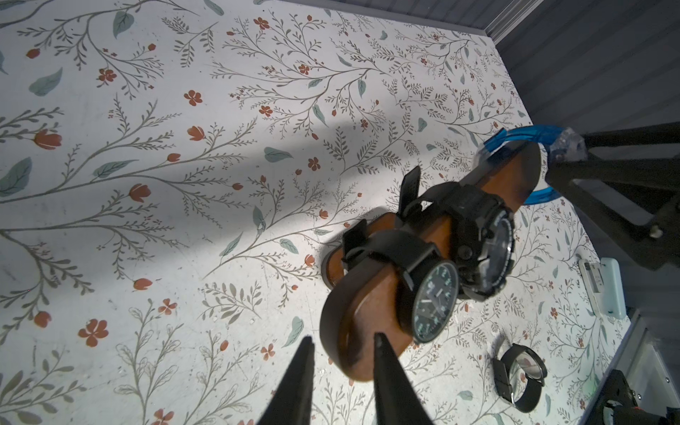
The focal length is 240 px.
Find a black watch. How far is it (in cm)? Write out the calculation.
Position in the image: (520, 355)
Opposite edges: (496, 358), (541, 391)
Size in pixels = √((541 − 496)² + (391 − 358)²) = 56 px
True size ≈ 7.0 cm
Depth = focal length × true size / size in pixels = 240 × 7.0 / 56 = 30.0 cm
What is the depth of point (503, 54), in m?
0.659
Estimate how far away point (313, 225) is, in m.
0.269
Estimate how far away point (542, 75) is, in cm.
60.0
